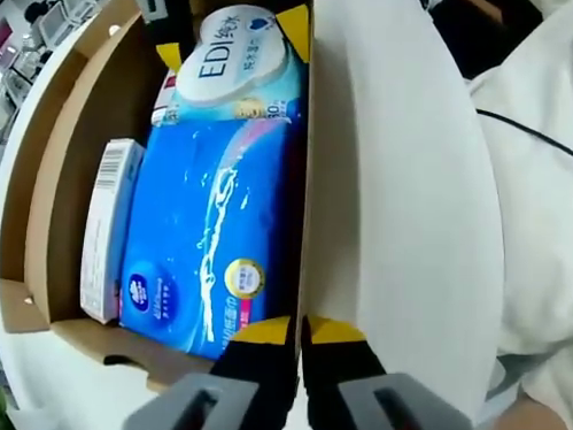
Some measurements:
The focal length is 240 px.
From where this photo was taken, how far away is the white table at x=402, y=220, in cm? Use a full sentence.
The camera is separated from the white table at x=402, y=220 by 16.1 centimetres.
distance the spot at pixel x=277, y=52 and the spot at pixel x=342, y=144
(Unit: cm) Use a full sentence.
In the real scene, the spot at pixel x=277, y=52 and the spot at pixel x=342, y=144 are separated by 8.5 centimetres, point to point.
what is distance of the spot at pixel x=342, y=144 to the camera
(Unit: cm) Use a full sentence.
From the lens, the spot at pixel x=342, y=144 is about 17.9 centimetres away.
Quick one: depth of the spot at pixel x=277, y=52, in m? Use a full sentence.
From the viewpoint of this photo, the spot at pixel x=277, y=52 is 0.131 metres away.
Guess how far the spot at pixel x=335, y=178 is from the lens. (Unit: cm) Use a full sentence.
The camera is separated from the spot at pixel x=335, y=178 by 17.4 centimetres.
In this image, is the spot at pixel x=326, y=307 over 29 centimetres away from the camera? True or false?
False
